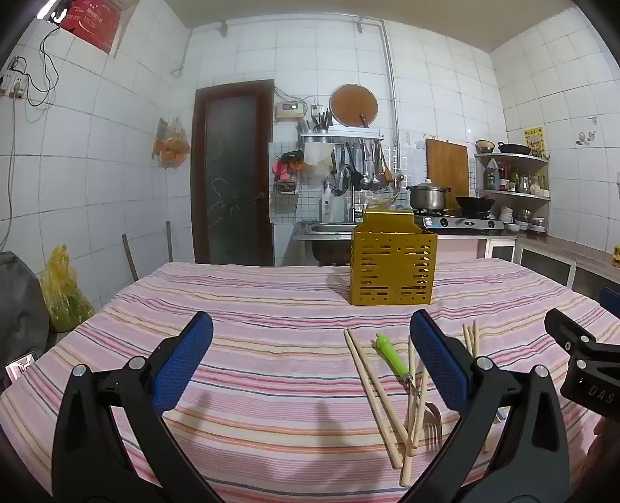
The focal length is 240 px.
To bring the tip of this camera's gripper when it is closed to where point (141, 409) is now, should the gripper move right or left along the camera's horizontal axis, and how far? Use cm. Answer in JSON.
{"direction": "left", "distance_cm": 4.5}

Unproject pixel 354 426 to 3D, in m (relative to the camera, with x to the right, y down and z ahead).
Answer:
(0.038, 0.153, 0.159)

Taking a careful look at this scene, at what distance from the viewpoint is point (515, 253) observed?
1.21 metres

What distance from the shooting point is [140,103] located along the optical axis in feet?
3.67

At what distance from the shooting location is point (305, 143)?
1.48 metres

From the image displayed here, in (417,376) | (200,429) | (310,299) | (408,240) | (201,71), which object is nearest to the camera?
(200,429)

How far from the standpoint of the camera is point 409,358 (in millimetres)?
246

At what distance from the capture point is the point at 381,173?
160.2 cm

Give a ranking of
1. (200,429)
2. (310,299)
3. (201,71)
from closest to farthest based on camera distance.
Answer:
(200,429), (310,299), (201,71)

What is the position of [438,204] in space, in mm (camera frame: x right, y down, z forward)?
(791, -261, 1312)

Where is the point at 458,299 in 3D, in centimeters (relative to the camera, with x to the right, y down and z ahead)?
(28.2, 10.0, 38.4)

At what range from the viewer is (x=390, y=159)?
1.63 m

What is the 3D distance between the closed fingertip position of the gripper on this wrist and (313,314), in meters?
0.25

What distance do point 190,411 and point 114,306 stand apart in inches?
11.51

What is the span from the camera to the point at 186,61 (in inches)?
55.70

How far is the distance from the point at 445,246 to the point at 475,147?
1.19 meters

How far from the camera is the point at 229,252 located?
1799 millimetres

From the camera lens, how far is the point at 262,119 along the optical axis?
5.169ft

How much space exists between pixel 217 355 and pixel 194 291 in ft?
0.73

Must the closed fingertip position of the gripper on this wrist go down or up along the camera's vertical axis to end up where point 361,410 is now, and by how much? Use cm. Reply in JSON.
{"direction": "down", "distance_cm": 11.5}

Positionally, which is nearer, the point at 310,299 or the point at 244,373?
the point at 244,373

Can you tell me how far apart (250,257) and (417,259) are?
155.8 cm

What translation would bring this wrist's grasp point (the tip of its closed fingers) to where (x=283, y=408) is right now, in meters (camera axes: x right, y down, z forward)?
(-0.024, 0.114, 0.053)

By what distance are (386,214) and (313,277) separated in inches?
8.39

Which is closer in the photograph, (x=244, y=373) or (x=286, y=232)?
(x=244, y=373)

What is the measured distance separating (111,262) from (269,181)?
120.4 centimetres
